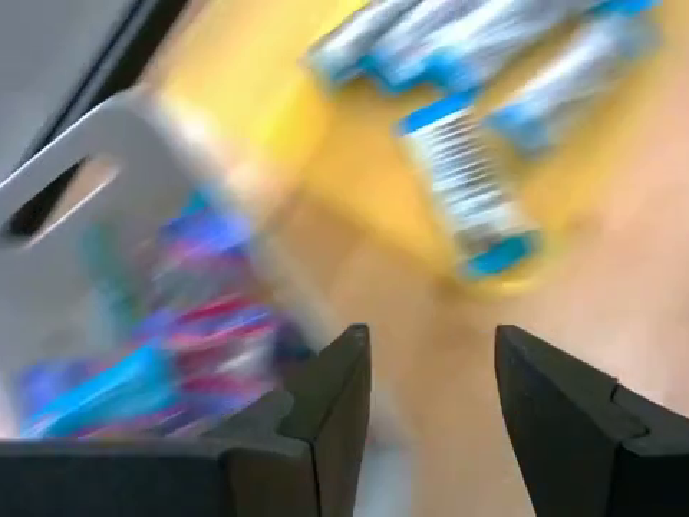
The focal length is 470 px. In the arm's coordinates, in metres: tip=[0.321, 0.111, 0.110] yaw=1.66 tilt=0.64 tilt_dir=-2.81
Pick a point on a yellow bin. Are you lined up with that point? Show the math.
Yellow bin: at (238, 86)
Where the gripper would land, going straight down: (457, 368)
Gap right in the picture ≈ -0.119 m
Gap up in the picture ≈ 0.160 m
Picture right, in the arm's axes = (cos(yaw), sin(yaw)) = (cos(1.66), sin(1.66)) = (-0.089, 0.996)
Picture up, in the arm's axes = (-sin(yaw), cos(yaw)) = (-0.996, -0.089)
Move = gap right · picture right + gap up · picture up = -0.119 · (-0.089, 0.996) + 0.160 · (-0.996, -0.089) = (-0.149, -0.133) m
Goal = tip + move = (0.321, 0.111) + (-0.149, -0.133) = (0.172, -0.022) m
Length of the move = √((-0.149)² + (-0.133)²) = 0.200 m
Lined up (within 0.02 m)? 0.200 ≥ 0.02, so no
